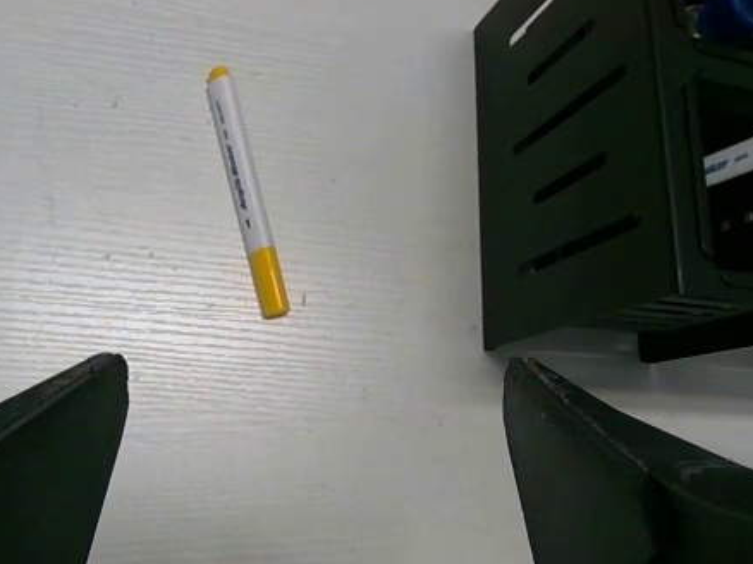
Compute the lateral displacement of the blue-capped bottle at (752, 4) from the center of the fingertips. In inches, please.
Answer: 6.6 inches to the right, approximately.
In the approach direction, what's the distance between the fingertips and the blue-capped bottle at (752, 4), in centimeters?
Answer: Looks like 17.5 centimeters.
